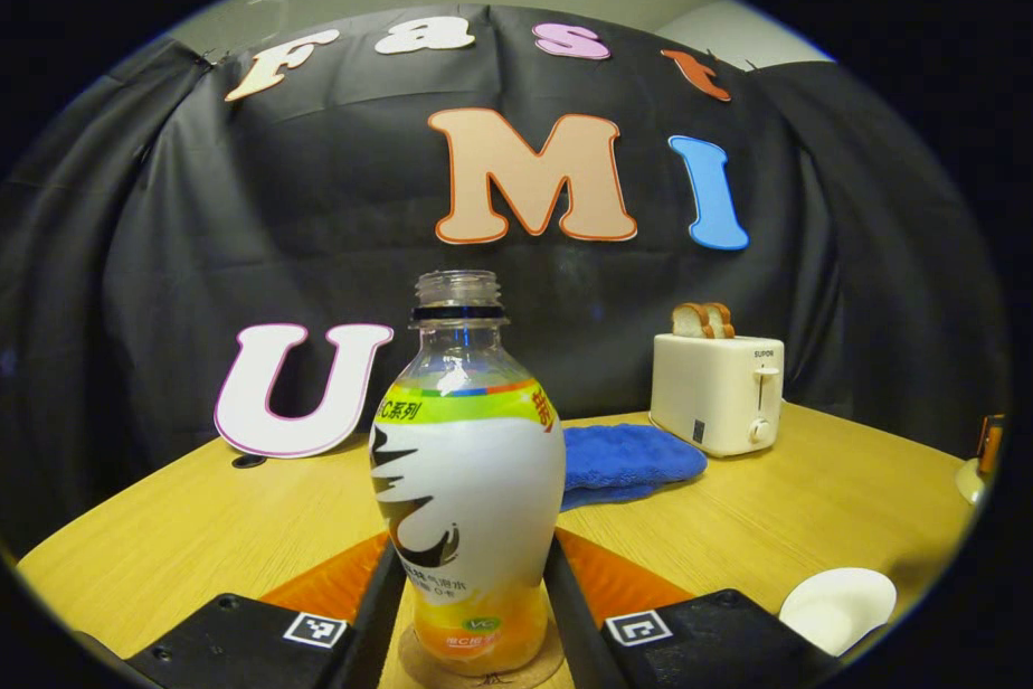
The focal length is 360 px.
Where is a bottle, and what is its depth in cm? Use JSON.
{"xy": [468, 441], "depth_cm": 8.9}
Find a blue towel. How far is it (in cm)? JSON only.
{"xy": [627, 458], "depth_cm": 34.1}
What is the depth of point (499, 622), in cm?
10.7
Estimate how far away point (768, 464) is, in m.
0.326
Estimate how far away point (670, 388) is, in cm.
47.3
